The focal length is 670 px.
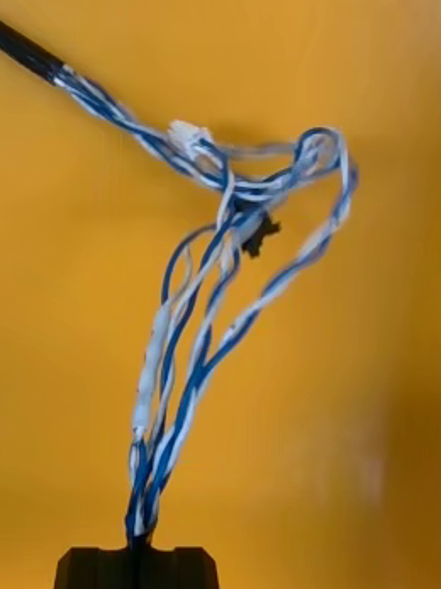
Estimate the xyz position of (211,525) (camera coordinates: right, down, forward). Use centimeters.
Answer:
(-0.3, 6.3, 18.9)

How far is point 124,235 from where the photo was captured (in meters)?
0.158

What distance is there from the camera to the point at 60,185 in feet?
0.500

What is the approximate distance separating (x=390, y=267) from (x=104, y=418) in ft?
0.267

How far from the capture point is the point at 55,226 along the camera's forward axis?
15.6 centimetres

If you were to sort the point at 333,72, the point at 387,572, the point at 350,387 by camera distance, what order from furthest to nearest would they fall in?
the point at 387,572
the point at 350,387
the point at 333,72

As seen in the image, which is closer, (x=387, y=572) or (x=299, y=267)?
(x=299, y=267)

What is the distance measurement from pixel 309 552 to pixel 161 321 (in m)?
0.080

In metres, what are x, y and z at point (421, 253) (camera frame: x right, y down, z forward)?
(0.047, -0.010, 0.164)

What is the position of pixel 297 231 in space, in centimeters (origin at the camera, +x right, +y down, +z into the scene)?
(1.8, -1.5, 15.9)

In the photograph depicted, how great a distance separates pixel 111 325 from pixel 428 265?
0.254ft

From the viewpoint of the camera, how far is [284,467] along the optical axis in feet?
0.604

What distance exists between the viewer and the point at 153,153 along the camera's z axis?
0.495 feet

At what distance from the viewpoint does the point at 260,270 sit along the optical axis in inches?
6.39

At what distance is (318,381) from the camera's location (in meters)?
0.175

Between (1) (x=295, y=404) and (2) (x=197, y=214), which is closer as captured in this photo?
(2) (x=197, y=214)

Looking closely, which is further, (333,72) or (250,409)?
(250,409)

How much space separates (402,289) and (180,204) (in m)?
0.057

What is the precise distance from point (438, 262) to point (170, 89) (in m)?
0.075

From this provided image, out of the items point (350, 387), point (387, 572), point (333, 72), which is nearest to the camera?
point (333, 72)

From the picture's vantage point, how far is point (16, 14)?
138 millimetres

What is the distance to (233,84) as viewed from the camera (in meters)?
0.147
